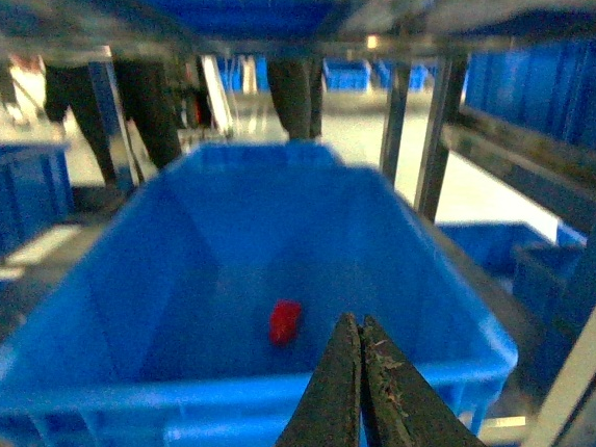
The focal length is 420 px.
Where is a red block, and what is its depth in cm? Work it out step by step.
Location: (285, 321)
Edge pixels: (284, 346), (287, 299)
Apparent size = √((287 − 284)² + (346 − 299)²) = 47 px
Physical size ≈ 6.3 cm
Depth = focal length × physical size / apparent size = 420 × 6.3 / 47 = 56.3 cm
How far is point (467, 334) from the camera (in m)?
0.305
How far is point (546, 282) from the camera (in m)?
0.771
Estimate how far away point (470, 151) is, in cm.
88.0
